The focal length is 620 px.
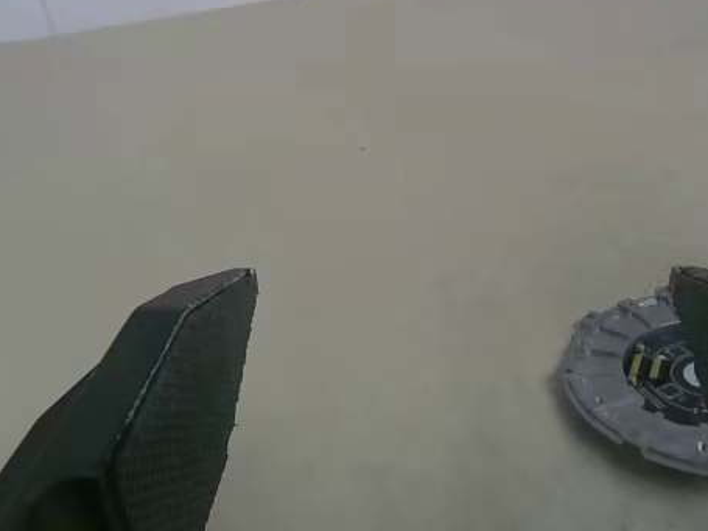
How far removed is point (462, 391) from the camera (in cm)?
19.2

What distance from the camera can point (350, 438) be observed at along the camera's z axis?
0.595ft

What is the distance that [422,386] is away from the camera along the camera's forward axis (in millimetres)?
194

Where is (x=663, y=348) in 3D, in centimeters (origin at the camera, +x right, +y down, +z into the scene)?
(9.6, 2.6, 18.6)

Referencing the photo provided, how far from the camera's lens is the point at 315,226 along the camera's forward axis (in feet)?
0.870

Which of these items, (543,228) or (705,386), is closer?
(705,386)

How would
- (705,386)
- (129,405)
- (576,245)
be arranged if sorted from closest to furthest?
(129,405) → (705,386) → (576,245)

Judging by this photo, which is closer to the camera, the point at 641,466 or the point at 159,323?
the point at 159,323

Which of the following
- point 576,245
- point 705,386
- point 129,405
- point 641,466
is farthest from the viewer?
point 576,245

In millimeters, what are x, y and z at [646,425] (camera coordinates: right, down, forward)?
(75, 41, 154)

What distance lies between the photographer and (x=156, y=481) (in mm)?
68

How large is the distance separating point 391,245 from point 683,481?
13.4 centimetres

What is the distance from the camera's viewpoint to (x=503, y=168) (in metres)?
0.294

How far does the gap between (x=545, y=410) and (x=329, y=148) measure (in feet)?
0.606

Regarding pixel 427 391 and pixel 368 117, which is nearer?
pixel 427 391

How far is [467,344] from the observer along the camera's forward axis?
8.14 inches

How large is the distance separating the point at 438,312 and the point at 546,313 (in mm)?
38

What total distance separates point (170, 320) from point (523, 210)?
215 millimetres

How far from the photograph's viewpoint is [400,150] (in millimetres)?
314

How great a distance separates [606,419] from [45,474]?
13.9cm

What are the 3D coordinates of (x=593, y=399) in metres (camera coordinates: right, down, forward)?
(0.066, 0.037, 0.168)

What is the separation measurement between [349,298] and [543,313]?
7.0 cm

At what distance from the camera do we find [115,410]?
0.064 metres
